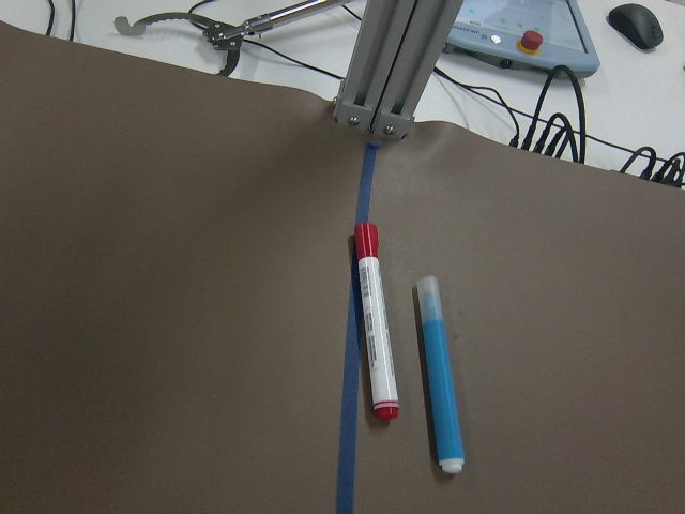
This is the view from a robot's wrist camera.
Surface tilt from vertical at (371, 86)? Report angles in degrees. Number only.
1
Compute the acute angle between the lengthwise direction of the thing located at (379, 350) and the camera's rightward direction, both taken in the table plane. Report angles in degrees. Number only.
86
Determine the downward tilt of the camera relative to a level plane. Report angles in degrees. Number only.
55
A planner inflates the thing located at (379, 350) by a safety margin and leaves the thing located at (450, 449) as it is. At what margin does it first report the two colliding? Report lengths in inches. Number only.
0.9
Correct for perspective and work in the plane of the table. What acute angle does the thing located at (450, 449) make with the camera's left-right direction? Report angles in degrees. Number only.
88
